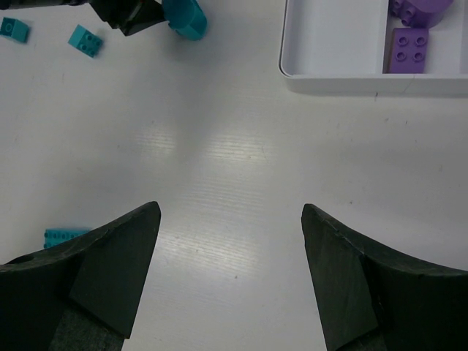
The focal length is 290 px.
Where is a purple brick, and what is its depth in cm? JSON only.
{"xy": [408, 50], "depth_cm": 29.3}
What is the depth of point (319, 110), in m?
0.338
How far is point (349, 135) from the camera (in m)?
0.326
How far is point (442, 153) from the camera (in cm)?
29.9
